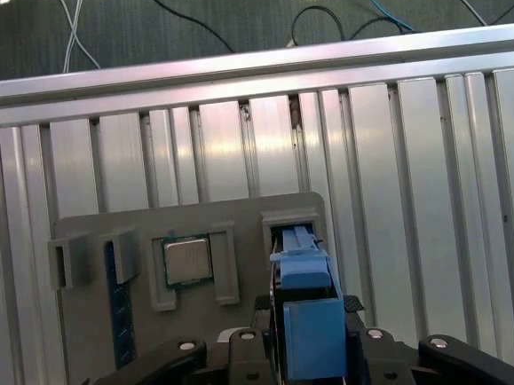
Not the length, the width: how wide is the small square silver chip?
[A] 0.120m [B] 0.062m [C] 0.032m [D] 0.016m
=> C
